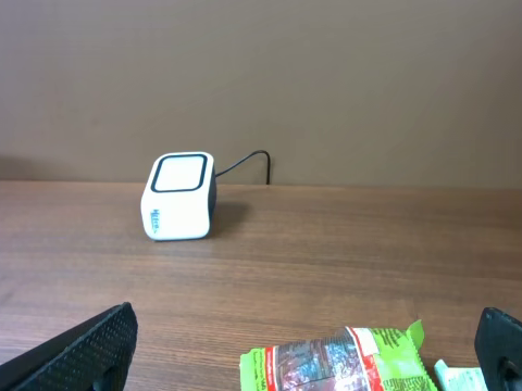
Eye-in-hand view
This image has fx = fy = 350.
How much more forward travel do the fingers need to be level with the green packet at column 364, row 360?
approx. 10.0 centimetres
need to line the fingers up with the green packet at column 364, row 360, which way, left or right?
right
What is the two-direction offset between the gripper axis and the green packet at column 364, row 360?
right: 3.9 centimetres; down: 13.1 centimetres
